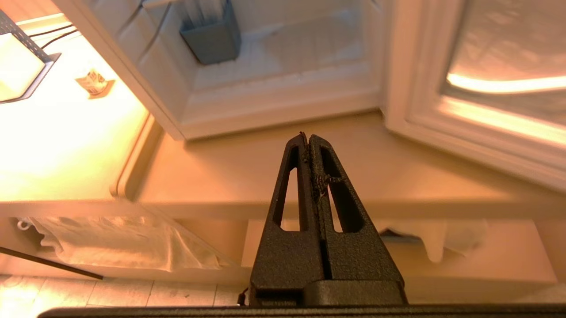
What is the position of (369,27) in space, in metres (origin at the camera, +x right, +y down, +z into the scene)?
(0.113, -0.175, 0.378)

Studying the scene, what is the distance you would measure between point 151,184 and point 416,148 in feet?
1.39

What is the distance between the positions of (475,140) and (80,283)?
1.66 m

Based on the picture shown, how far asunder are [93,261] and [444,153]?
1147 mm

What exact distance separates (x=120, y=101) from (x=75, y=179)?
0.20 meters

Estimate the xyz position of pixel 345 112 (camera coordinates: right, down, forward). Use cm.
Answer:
(9.6, -7.4, 45.0)

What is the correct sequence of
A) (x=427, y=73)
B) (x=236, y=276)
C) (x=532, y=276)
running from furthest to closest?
(x=236, y=276), (x=532, y=276), (x=427, y=73)

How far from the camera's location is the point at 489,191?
14.05 inches

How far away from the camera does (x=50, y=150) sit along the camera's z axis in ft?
1.96

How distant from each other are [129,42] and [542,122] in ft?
1.64

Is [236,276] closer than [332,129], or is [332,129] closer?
[332,129]

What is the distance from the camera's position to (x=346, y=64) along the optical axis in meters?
0.46

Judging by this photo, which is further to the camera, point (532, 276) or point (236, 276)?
point (236, 276)

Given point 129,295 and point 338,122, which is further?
point 129,295

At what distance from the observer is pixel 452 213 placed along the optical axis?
0.39m

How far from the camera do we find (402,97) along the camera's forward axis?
35.0 centimetres

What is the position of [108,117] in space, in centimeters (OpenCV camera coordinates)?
(-37.3, -9.1, 61.4)

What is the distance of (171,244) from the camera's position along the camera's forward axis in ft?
2.93

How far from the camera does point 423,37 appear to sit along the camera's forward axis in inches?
11.17

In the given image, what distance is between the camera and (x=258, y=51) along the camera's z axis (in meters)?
0.53

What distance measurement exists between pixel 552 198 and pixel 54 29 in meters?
1.30

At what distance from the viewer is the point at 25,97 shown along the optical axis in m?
0.75

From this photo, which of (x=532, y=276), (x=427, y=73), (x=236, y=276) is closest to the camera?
(x=427, y=73)
